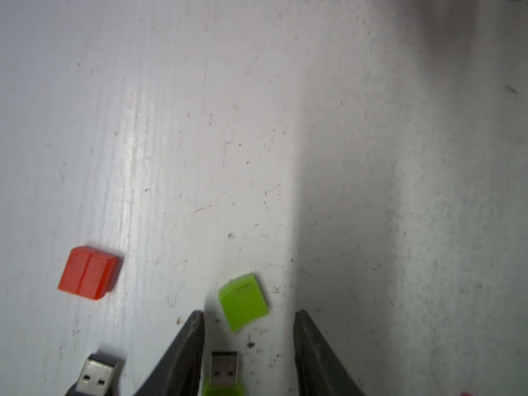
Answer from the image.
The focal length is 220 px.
To land the fingertips on the uncapped lime-green plastic usb drive seen at (225, 372), translate the gripper 1.1 centimeters left, 2.1 centimeters down and 0.7 centimeters back.
